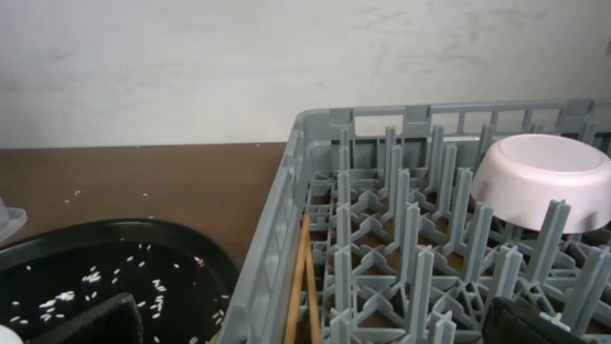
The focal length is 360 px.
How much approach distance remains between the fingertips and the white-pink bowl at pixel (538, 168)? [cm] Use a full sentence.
Along where the gripper points, the separation between its tips and the white-pink bowl at pixel (538, 168) is 20.9 cm.

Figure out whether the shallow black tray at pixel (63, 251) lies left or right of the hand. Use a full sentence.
The lateral correction needed for the shallow black tray at pixel (63, 251) is to the left.

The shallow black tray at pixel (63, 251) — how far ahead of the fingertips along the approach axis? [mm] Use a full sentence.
The remaining forward travel before the fingers are even with the shallow black tray at pixel (63, 251) is 259 mm.

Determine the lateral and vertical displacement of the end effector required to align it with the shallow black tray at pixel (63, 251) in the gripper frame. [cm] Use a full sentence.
To line the gripper up with the shallow black tray at pixel (63, 251) in its own frame, it should move 27.8 cm left and 16.7 cm down.

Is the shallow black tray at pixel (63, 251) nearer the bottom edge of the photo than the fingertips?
No.

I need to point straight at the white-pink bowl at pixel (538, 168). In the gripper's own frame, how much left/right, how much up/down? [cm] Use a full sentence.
The in-plane displacement from the gripper axis to the white-pink bowl at pixel (538, 168) amounts to 19.5 cm right and 4.2 cm down.

